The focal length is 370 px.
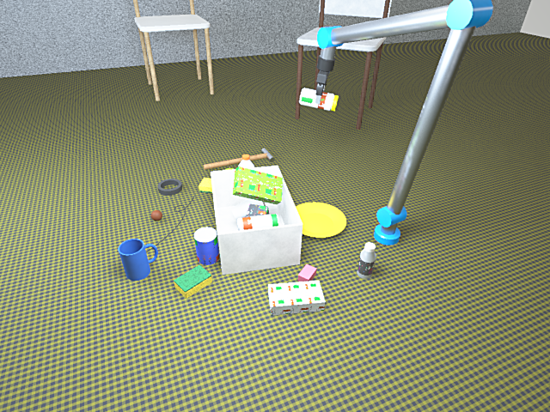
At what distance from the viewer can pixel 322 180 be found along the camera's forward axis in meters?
1.69

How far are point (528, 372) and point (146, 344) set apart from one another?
98.9cm

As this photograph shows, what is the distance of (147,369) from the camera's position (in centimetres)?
93.1

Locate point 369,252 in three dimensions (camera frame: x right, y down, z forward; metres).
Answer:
(0.293, 0.145, 1.141)

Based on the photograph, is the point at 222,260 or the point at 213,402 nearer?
the point at 213,402

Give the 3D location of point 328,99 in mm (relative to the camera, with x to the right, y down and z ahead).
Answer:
(209, -417, 1440)

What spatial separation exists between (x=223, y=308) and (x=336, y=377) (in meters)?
0.37

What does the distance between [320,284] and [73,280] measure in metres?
0.79

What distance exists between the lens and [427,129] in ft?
3.44

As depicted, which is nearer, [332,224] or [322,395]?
[322,395]

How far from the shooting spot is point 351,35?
3.924 ft

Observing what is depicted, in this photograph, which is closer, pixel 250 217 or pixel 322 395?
pixel 322 395

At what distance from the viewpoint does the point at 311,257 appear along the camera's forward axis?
1.27 metres

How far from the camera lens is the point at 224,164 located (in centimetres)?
177.3

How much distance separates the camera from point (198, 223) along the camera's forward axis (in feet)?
4.66

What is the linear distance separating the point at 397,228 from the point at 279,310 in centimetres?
56.5

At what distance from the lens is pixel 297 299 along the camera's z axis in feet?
3.52
